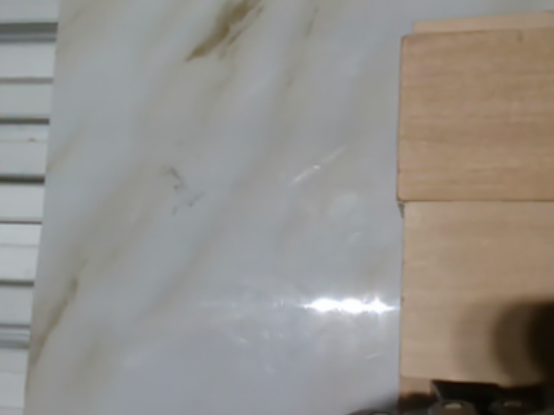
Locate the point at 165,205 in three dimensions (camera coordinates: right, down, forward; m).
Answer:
(-0.048, -0.001, 0.307)

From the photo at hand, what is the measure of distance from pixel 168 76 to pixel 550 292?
0.658 feet

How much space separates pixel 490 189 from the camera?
0.183m

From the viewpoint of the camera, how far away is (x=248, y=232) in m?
0.297

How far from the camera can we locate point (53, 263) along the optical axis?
0.313 metres

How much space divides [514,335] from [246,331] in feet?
0.449

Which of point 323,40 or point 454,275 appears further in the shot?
point 323,40

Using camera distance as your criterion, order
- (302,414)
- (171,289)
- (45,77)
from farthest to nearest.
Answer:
(45,77)
(171,289)
(302,414)

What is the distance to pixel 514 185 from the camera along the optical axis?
18.2 centimetres

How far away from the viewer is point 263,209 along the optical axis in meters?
0.297

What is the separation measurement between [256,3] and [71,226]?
127 millimetres

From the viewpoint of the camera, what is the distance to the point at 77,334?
1.002ft

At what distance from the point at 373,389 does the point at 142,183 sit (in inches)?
5.23

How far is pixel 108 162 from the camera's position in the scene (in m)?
0.316

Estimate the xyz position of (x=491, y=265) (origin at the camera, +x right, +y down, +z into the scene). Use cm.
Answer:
(5.7, 1.5, 18.0)

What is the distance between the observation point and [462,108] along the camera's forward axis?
0.187 metres

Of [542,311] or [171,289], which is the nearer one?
[542,311]

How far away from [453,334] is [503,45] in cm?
7.9

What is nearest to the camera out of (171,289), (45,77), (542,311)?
(542,311)

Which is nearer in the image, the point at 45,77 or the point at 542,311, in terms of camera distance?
the point at 542,311

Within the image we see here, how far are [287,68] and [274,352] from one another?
0.122 m

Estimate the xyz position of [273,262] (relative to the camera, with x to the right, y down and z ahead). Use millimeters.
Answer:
(-2, 23, 292)

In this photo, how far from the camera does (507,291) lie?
178 mm
